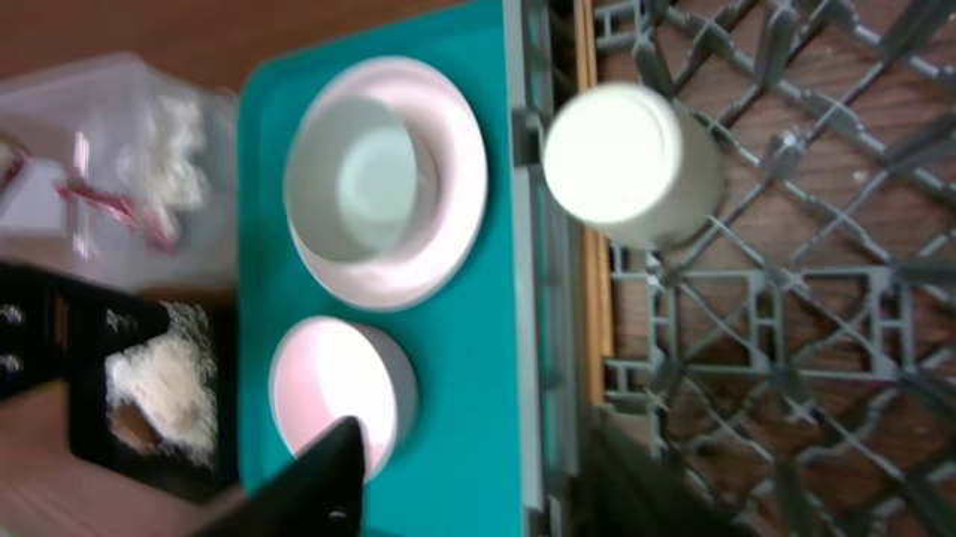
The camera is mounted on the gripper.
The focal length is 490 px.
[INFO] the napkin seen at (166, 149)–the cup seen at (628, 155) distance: 44.2 cm
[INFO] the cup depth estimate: 19.1 cm
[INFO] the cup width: 5.5 cm
